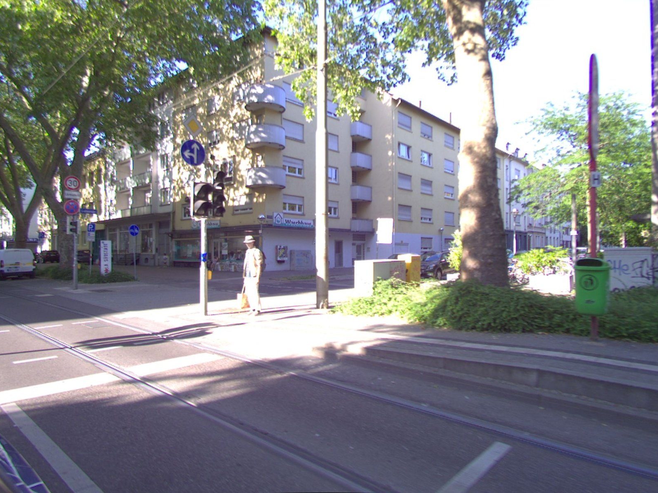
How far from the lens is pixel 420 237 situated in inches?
1538

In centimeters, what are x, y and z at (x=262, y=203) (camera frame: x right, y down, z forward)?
(-461, -292, 2852)

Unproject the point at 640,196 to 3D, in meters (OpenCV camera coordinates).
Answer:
(30.17, -4.69, 39.76)

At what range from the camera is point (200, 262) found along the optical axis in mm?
30555

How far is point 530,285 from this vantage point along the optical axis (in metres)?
6.92

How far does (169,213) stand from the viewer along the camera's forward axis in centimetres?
3722

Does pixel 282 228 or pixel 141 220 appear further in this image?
pixel 141 220

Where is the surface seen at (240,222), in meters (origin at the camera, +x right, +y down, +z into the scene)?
(-6.45, -1.72, 30.03)

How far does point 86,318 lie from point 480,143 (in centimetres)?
937

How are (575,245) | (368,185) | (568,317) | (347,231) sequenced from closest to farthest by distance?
1. (568,317)
2. (575,245)
3. (347,231)
4. (368,185)

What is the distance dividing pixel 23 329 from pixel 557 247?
49.4ft

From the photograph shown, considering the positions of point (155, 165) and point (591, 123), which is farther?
point (155, 165)

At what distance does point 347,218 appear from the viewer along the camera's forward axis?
35.2 m

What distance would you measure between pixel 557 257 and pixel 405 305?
27.2 feet

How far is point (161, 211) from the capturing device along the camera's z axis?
38234mm

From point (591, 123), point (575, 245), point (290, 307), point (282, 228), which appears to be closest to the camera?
point (591, 123)

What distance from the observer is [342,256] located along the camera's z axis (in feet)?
114

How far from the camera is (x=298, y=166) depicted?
102ft

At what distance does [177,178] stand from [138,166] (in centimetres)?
876

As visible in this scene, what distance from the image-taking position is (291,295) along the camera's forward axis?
14350mm

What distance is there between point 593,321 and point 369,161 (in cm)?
3184

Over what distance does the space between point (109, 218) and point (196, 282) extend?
31.6 metres

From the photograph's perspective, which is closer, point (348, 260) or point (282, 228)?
point (282, 228)
